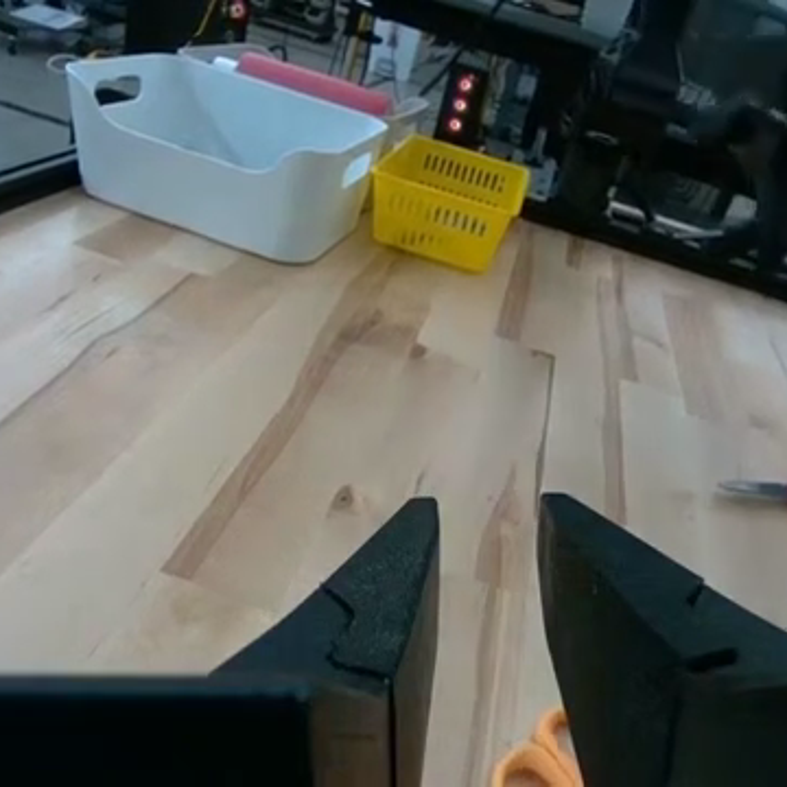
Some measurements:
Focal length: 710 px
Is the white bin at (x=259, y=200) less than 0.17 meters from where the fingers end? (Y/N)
N

